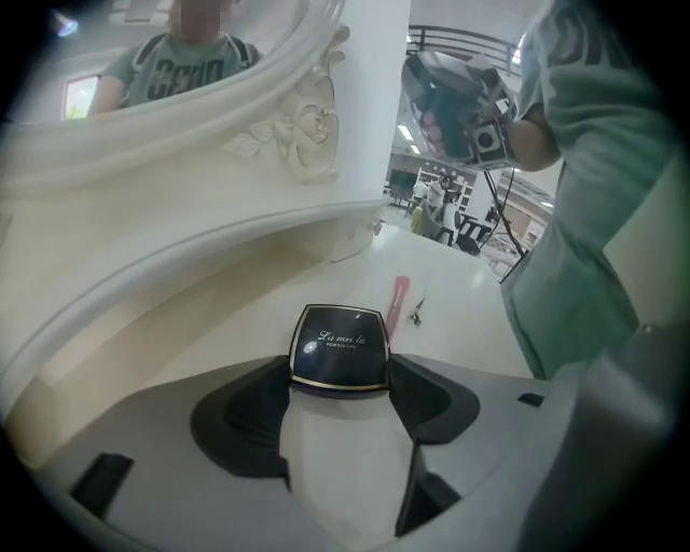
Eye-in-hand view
the spot at 419,368 camera range: 6.7 centimetres
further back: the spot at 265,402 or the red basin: not found
the spot at 366,136 camera depth: 35.6 centimetres
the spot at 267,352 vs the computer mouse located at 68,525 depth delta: can't see any computer mouse
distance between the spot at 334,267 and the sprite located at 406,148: not found
pixel of the black square compact: 339,346
